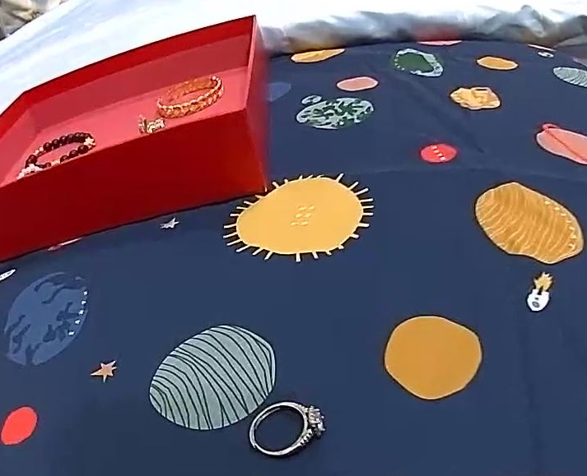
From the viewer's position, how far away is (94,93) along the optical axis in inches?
18.11

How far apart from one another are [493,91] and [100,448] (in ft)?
1.087

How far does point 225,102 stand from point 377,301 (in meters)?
0.252

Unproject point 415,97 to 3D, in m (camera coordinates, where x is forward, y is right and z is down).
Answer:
(0.342, 0.084, -0.101)

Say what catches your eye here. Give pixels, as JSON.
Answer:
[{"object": "silver ring", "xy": [286, 429]}]

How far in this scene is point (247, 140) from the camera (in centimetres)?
25.1

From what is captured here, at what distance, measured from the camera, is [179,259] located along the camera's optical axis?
240 millimetres

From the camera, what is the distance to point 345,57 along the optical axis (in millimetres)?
429

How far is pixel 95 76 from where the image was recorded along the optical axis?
1.482 ft

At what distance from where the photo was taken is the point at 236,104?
1.261 feet

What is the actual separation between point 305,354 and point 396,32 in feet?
1.205

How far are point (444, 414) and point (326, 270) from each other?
8.3 cm

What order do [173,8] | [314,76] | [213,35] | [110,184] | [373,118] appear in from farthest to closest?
[173,8] > [213,35] > [314,76] > [373,118] > [110,184]

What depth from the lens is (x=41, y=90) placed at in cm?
45.1

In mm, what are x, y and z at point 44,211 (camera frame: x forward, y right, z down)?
(265, -138, -21)

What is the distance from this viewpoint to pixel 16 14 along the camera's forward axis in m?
1.082

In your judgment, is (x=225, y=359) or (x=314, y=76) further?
(x=314, y=76)

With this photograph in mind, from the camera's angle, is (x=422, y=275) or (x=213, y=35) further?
(x=213, y=35)
